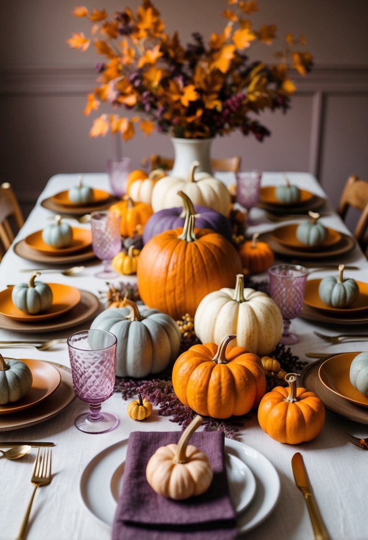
The longest visible dimension of the white dinner plate seen at (x=112, y=482) is 0.30 m.
Measured across, the pink glass goblet seen at (x=93, y=376) comes to 0.07 m.
The range from the camera to the pink glass goblet seen at (x=93, y=376) is 1.49 m.
The sage green pumpkin seen at (x=140, y=339) measures 0.15 m across.
Seen from the camera, the small orange pumpkin seen at (x=218, y=379) lies at a depth of 1.50 m.
The estimated width of the small orange pumpkin seen at (x=218, y=379) is 0.16 m.
The real-world width of the gourd seen at (x=185, y=268) is close to 0.21 m.
